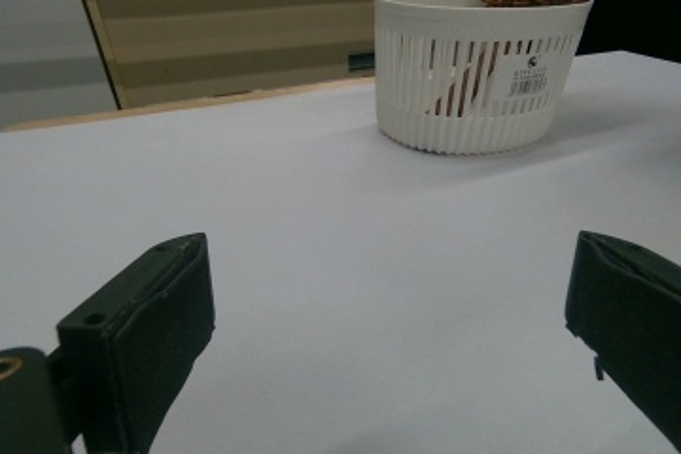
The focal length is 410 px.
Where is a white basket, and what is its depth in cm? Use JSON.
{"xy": [473, 69], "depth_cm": 26.8}
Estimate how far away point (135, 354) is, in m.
0.064
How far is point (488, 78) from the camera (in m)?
0.271
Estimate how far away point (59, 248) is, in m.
0.221
